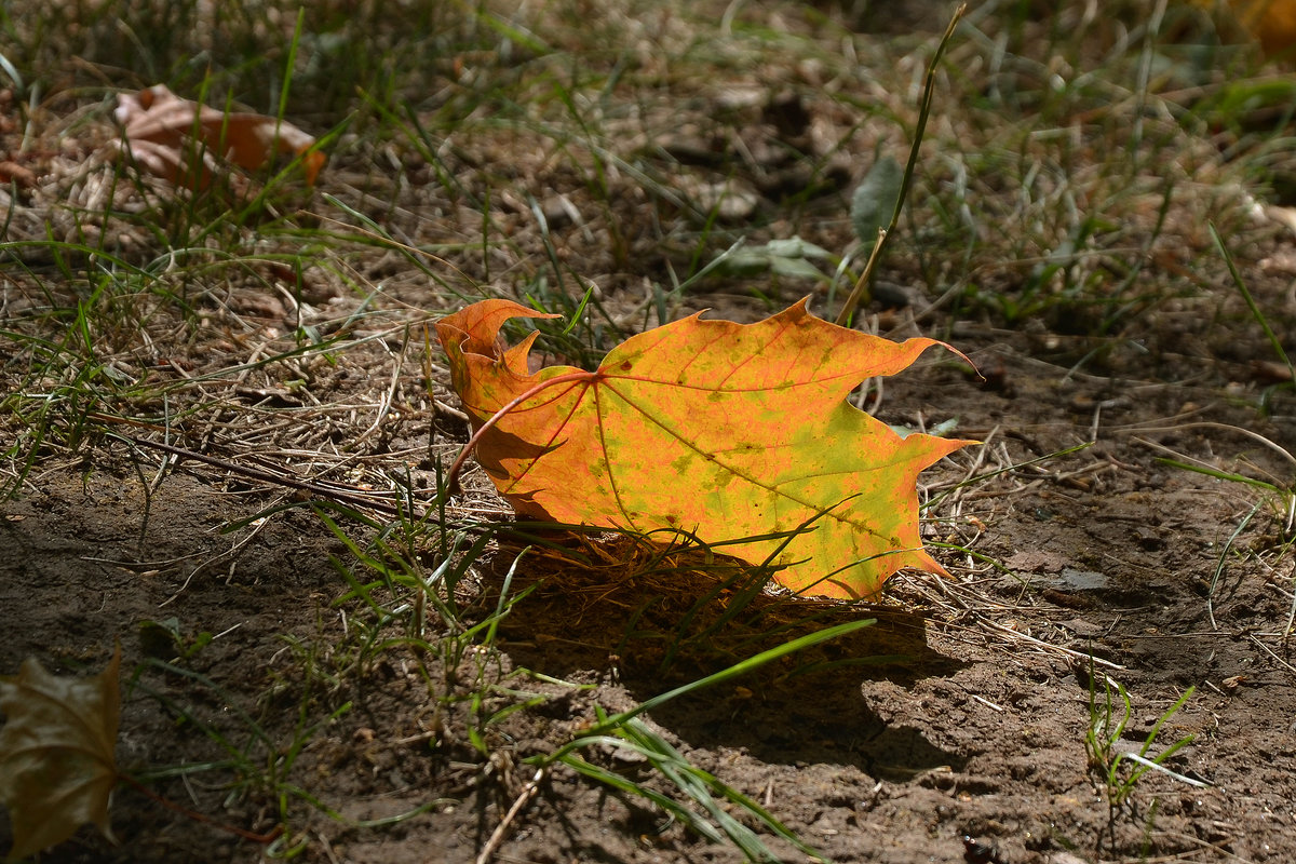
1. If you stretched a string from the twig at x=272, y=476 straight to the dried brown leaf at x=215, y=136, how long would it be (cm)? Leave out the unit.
21.6
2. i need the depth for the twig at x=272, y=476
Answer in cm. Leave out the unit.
43.4
